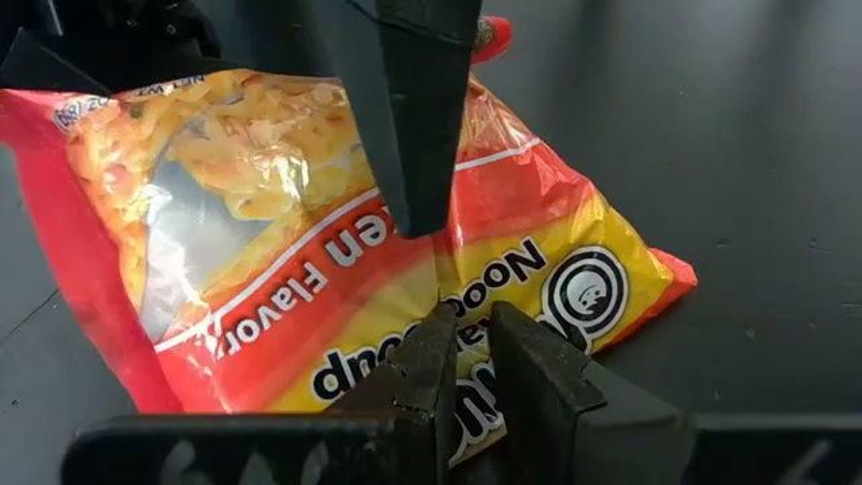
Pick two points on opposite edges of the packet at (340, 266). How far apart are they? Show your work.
Actual span: about 15.3 cm
Opposite edges: (46, 254), (695, 281)
Span in pixels = sqrt((695 - 46)^2 + (281 - 254)^2) = 650 px
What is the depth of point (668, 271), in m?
0.11
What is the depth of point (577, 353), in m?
0.08
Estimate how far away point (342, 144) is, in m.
0.09
